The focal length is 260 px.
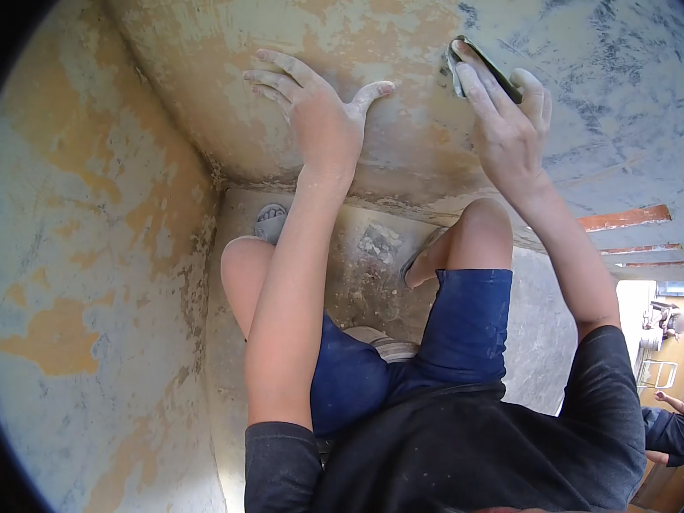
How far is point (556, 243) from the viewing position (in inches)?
9.19

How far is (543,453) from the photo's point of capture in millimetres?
145

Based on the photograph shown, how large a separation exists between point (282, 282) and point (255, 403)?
5.48 inches

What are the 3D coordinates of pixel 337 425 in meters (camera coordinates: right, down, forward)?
(-0.012, 0.255, 0.339)

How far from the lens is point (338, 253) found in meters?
0.877

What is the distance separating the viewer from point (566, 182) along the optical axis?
352 millimetres

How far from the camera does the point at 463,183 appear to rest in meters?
0.513

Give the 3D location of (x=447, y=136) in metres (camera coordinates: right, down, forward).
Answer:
(0.155, -0.182, 0.342)

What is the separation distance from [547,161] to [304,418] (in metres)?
0.518

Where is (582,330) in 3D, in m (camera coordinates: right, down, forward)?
(0.341, 0.108, 0.246)

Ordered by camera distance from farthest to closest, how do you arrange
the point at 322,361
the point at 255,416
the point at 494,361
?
the point at 494,361 > the point at 322,361 > the point at 255,416

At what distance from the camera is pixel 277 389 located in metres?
0.252

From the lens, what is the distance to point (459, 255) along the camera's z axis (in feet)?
1.430

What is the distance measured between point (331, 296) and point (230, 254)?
0.579 m

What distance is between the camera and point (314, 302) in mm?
277

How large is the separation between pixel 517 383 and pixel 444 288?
1109mm

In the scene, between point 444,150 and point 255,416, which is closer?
point 255,416

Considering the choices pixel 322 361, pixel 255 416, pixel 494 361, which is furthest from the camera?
pixel 494 361

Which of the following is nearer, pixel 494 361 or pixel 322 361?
pixel 322 361

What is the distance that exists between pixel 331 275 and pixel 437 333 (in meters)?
0.483

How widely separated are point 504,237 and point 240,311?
0.430 meters

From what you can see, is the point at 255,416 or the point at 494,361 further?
the point at 494,361

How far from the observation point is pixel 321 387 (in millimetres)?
330
